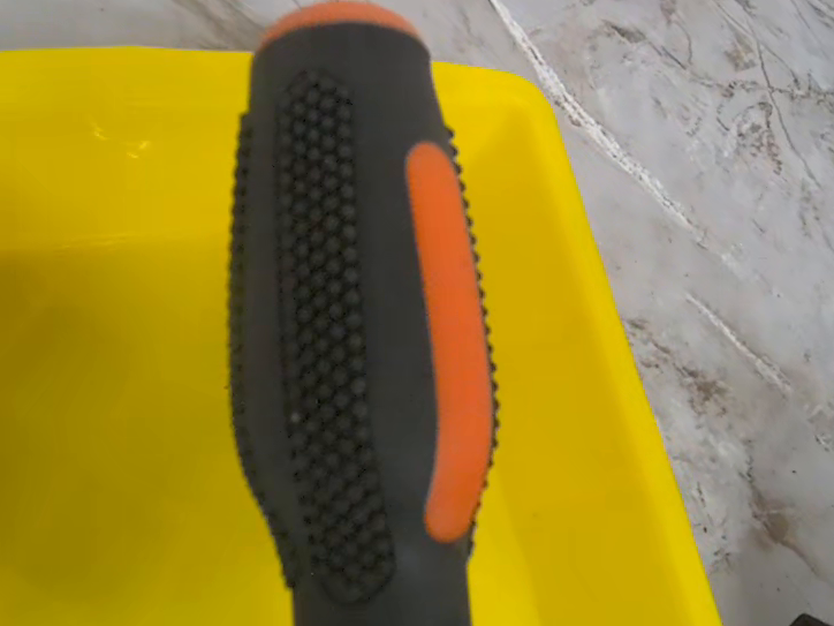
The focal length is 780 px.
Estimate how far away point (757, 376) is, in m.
0.353
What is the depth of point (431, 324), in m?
0.081
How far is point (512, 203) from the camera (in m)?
0.243
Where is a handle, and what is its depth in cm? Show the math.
Pixel: (364, 409)
Opposite edges: (254, 494), (486, 468)
Size in the image = sqrt((486 - 254)^2 + (494 - 468)^2) = 233 px
True size ≈ 2.4 cm
Depth = focal length * true size / size in the image = 780 * 2.4 / 233 = 8.0 cm
